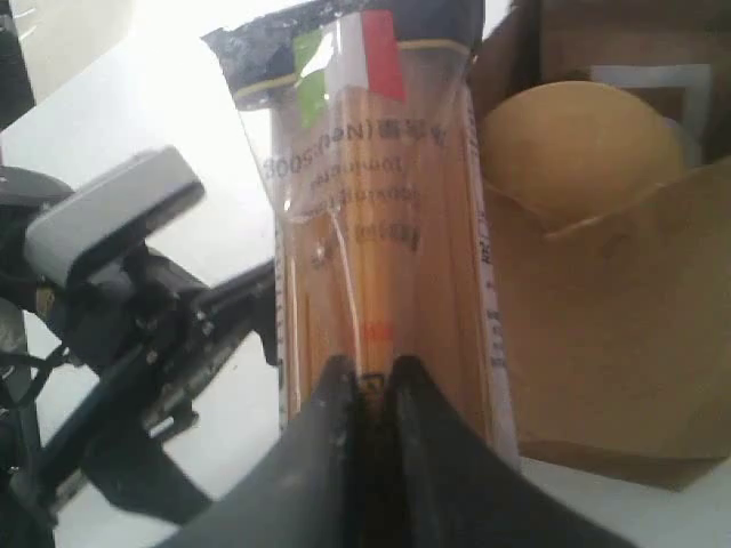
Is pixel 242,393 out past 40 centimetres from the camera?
Yep.
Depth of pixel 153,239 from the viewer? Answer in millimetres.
It's about 678 millimetres away.
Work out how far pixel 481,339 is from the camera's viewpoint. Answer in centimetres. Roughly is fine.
13 centimetres.
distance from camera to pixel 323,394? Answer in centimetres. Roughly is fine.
That's 10 centimetres.
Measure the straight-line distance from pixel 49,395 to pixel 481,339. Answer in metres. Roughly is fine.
About 0.62 metres, straight-line.
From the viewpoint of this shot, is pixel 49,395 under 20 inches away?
Nope.
